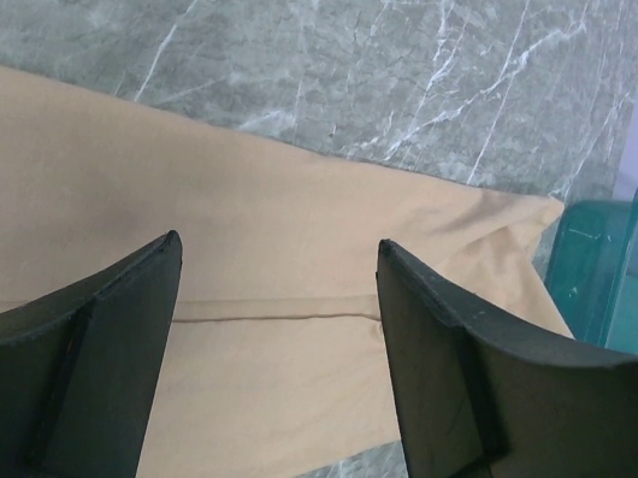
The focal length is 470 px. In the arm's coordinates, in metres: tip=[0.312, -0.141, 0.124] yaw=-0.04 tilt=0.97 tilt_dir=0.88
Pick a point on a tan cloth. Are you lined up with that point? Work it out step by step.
Tan cloth: at (46, 177)
Spot straight below the gripper: (137, 198)
Error right in the image ≈ -0.041 m
Error up in the image ≈ 0.013 m
Image right, in the arm's axes = (cos(yaw), sin(yaw)) = (cos(-0.04), sin(-0.04)) = (0.999, -0.040)
Image up, in the arm's axes = (-sin(yaw), cos(yaw)) = (0.040, 0.999)
Move = error right × image right + error up × image up = -0.041 × (0.999, -0.040) + 0.013 × (0.040, 0.999) = (-0.040, 0.015) m
New position = tip + move = (0.312, -0.141) + (-0.040, 0.015) = (0.272, -0.126) m
Distance to move = √((-0.040)² + 0.015²) = 0.043 m
Lined up (within 0.02 m)? 0.043 ≥ 0.02, so no
